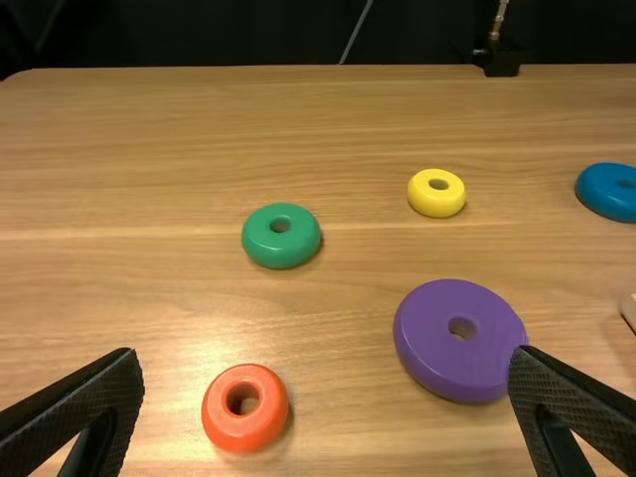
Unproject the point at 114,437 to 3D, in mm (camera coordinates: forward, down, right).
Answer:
(70, 37, -38)

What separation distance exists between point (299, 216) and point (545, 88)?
425 mm

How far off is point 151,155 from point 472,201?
1.019 ft

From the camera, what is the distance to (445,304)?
233mm

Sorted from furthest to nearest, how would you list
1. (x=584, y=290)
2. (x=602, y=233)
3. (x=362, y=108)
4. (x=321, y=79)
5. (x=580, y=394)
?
(x=321, y=79) → (x=362, y=108) → (x=602, y=233) → (x=584, y=290) → (x=580, y=394)

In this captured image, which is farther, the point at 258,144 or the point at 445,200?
the point at 258,144

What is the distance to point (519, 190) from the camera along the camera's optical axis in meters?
0.35

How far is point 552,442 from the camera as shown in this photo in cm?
6.7

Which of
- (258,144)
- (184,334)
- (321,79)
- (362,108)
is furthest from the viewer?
(321,79)

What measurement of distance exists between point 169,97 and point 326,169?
0.25 metres

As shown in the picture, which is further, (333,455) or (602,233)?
(602,233)

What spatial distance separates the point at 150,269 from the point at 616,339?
0.31 m

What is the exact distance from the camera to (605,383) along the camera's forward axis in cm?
21.8

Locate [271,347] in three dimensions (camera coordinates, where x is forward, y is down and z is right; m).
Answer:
(0.234, 0.067, -0.030)

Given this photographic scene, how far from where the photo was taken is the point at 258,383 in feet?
0.65

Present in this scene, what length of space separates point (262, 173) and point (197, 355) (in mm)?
189

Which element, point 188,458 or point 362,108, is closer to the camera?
point 188,458

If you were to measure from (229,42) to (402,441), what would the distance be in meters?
0.58

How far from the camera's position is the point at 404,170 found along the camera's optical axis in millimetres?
372

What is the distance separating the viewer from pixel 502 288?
0.27 metres

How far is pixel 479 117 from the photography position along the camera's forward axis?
1.482 feet

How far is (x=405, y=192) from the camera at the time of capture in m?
0.35

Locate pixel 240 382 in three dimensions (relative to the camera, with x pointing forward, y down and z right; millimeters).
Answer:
(198, 74, -41)
